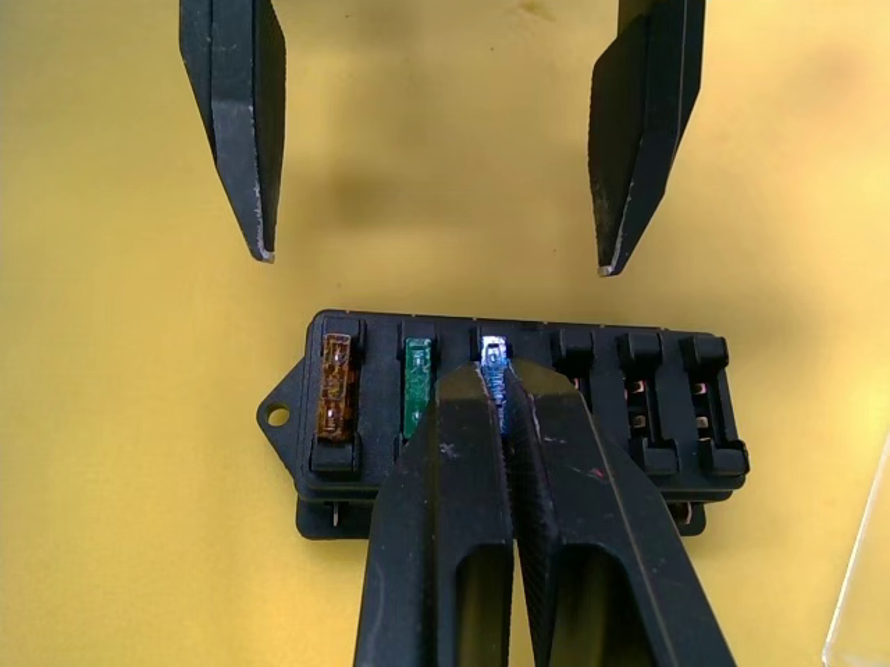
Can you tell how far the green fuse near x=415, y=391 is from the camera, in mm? around 112 mm
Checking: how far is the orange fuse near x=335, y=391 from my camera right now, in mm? around 109 mm
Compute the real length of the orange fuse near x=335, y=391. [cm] around 2.2 cm
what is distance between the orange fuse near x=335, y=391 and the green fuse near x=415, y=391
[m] around 0.016 m
